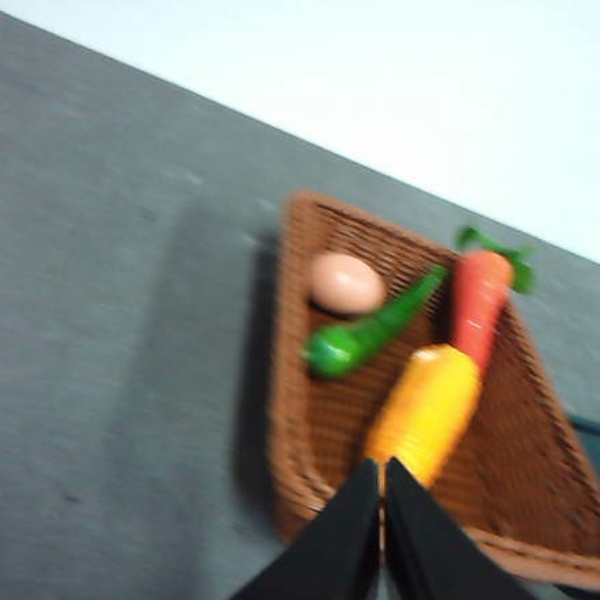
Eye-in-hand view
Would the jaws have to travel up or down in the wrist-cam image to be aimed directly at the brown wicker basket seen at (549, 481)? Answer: Down.
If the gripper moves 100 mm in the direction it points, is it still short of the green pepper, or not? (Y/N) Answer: Y.
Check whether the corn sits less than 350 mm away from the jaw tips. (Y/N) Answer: Y.
